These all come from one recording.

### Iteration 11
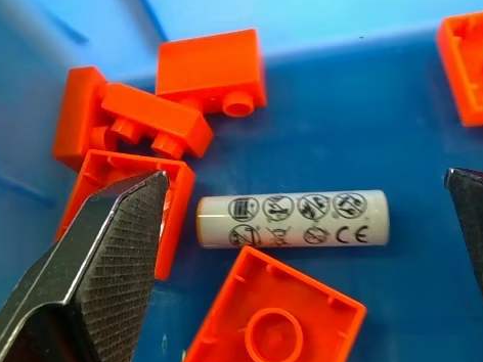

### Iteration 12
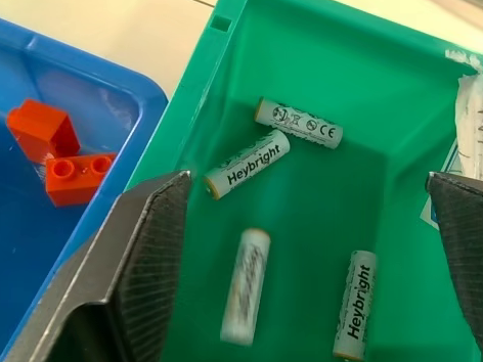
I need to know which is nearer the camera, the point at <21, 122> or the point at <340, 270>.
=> the point at <21, 122>
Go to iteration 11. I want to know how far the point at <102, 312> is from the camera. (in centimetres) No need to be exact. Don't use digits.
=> seven centimetres
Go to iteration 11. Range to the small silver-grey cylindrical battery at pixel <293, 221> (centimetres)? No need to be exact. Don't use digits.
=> eleven centimetres
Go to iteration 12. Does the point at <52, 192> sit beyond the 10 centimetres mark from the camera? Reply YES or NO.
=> YES
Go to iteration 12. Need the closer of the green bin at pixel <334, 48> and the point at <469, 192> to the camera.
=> the point at <469, 192>
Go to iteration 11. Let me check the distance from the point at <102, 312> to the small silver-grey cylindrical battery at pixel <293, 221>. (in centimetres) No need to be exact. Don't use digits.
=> six centimetres
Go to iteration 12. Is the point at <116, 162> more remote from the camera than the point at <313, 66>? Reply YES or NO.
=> NO
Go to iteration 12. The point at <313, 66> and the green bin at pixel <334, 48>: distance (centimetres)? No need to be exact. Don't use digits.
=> two centimetres
